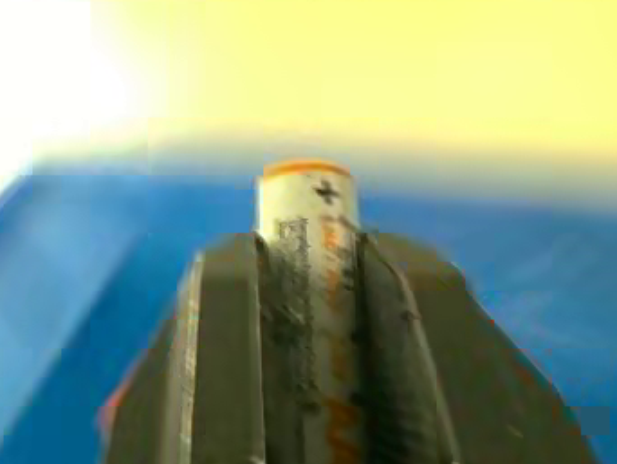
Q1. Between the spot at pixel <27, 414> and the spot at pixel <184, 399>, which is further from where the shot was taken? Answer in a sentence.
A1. The spot at pixel <27, 414>, it's more distant.

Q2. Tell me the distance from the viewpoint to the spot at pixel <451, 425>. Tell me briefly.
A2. Around 6.3 centimeters.

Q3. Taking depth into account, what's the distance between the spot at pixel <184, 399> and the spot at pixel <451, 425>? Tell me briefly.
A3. roughly 2.3 centimeters

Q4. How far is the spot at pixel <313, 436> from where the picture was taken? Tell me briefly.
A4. Maybe 7.9 centimeters.

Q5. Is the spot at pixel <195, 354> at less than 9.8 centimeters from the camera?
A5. yes

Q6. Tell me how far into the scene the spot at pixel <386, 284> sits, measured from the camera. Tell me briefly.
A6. Estimated at 8.3 centimeters.

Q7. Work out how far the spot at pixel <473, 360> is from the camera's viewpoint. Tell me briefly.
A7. Roughly 6.9 centimeters from the viewpoint.

